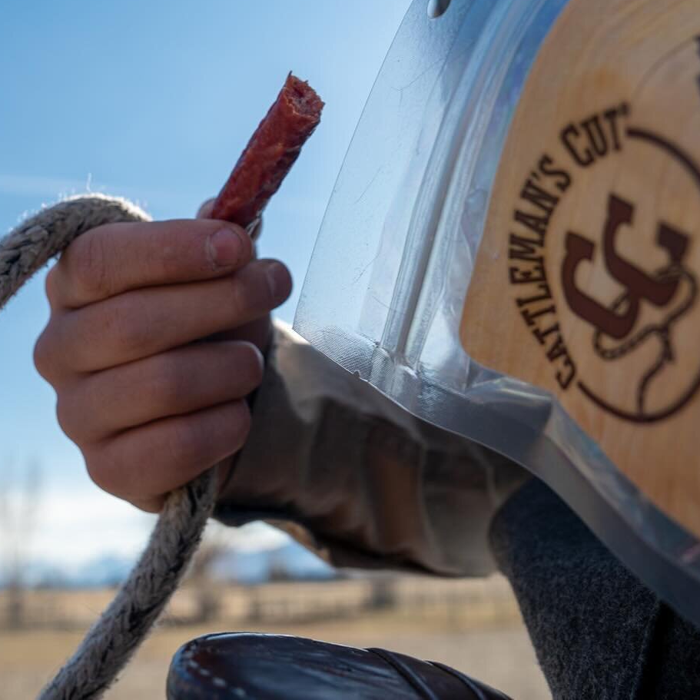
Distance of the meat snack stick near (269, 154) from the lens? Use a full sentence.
From where the picture was taken, the meat snack stick near (269, 154) is about 40.6 cm away.
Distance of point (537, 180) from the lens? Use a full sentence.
From where the picture was taken, point (537, 180) is about 29.5 cm away.
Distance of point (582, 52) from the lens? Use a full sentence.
From where the picture was taken, point (582, 52) is about 29.3 cm away.
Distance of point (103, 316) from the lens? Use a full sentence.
From where the picture was taken, point (103, 316) is about 44.7 cm away.
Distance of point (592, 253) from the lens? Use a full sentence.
From where the picture was taken, point (592, 253) is about 28.4 cm away.
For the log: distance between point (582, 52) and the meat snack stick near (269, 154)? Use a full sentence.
The vector from point (582, 52) to the meat snack stick near (269, 154) has a length of 13.2 cm.
